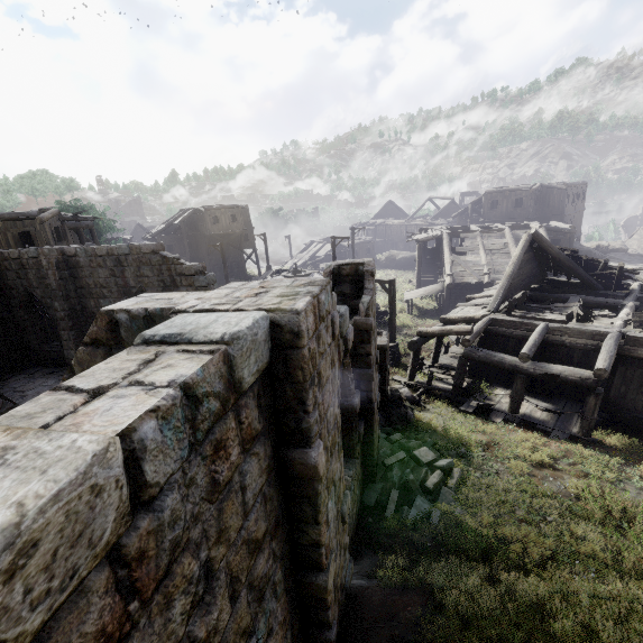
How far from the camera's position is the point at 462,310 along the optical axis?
1898 centimetres

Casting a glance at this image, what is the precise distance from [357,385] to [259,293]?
592 centimetres

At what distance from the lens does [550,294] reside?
18.7 meters

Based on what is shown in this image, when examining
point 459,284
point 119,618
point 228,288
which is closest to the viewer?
point 119,618

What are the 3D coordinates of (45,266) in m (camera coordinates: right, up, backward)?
(-12.59, 2.48, -16.13)

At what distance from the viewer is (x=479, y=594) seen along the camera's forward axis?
4462 mm

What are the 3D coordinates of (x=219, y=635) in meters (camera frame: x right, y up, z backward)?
(-0.69, -2.11, -2.31)

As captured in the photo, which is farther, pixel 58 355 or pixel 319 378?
pixel 58 355

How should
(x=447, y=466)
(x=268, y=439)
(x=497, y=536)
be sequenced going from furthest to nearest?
(x=447, y=466) > (x=497, y=536) > (x=268, y=439)

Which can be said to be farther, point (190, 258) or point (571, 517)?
point (190, 258)

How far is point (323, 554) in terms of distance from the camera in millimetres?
3825

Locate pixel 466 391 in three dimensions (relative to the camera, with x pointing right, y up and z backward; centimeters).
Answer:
(652, -317, -1627)

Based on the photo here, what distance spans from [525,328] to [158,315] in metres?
15.6

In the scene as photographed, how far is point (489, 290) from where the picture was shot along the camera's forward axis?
22562 mm

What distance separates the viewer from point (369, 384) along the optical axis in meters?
8.96

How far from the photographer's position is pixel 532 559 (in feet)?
24.8

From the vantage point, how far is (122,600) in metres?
1.53

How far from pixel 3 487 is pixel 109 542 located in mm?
451

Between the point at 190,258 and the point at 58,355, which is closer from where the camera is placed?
the point at 58,355

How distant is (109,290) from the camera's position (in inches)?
638

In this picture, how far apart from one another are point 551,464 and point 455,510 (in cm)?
429

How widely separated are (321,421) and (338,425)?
0.94 metres

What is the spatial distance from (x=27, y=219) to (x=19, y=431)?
87.0 ft
